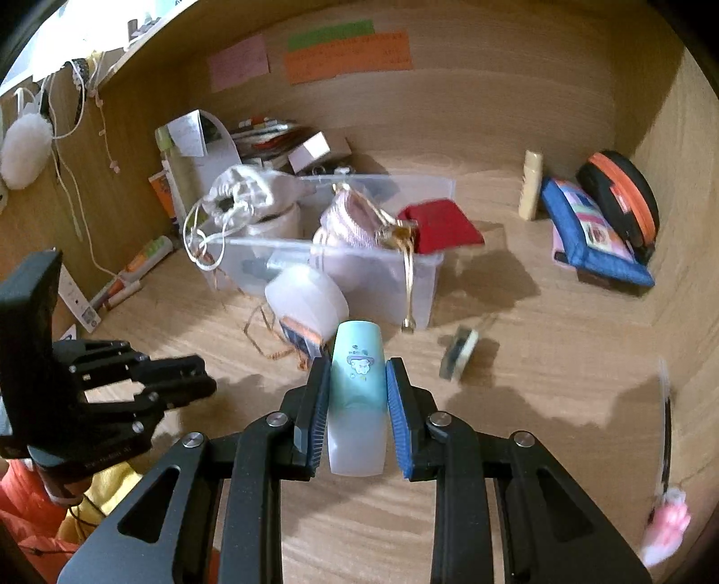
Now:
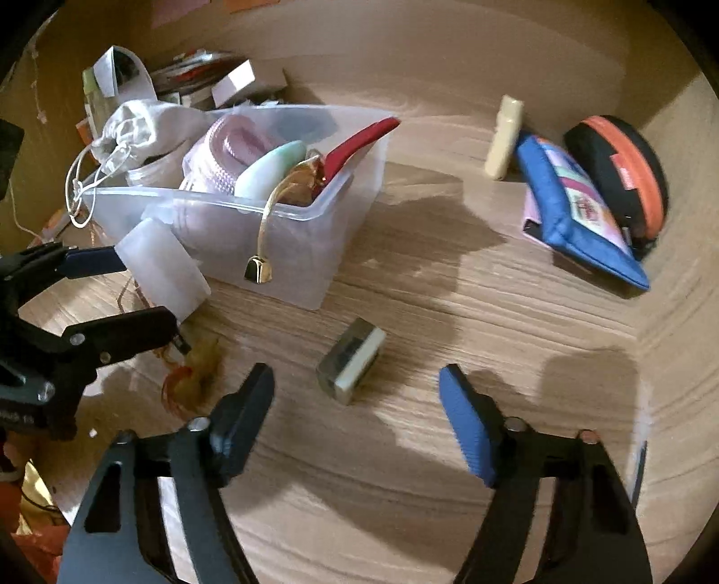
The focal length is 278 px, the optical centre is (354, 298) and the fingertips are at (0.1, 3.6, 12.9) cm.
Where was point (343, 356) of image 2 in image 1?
[457, 349]
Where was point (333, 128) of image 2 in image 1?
[395, 191]
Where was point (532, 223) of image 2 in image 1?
[560, 253]
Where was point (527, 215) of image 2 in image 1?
[555, 247]
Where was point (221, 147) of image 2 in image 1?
[350, 213]
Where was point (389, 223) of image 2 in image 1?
[458, 264]
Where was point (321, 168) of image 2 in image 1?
[417, 228]
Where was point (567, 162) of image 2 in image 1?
[579, 199]
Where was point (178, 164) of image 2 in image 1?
[293, 222]
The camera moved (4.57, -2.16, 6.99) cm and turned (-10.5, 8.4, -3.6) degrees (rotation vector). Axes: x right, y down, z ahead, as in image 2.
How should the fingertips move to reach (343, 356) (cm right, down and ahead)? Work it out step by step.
Same point in image 1: (457, 349)
Lens distortion: too large to triangulate
Depth by eye ≈ 11.8 cm
Right of the camera = (x - centre x) · depth / focal length = (343 - 354) · 11.8 / 278 = -0.5 cm
Down from the camera = (y - centre y) · depth / focal length = (356 - 298) · 11.8 / 278 = 2.5 cm
Offset = (right, down, depth) - fingertips = (-0.5, 2.5, 11.8) - (0.1, 3.6, 12.9) = (-0.6, -1.1, -1.1) cm
Between the fingers? maybe
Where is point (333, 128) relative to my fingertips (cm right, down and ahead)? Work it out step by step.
Same point in image 1: (395, 191)
Lens distortion: too large to triangulate
Depth by eye ≈ 21.1 cm
Right of the camera ≈ -1.9 cm
Down from the camera ≈ -15.0 cm
Offset = (right, down, depth) - fingertips = (-1.9, -15.0, 21.1) - (0.1, 3.6, 12.9) = (-2.0, -18.6, 8.2) cm
Between the fingers? no
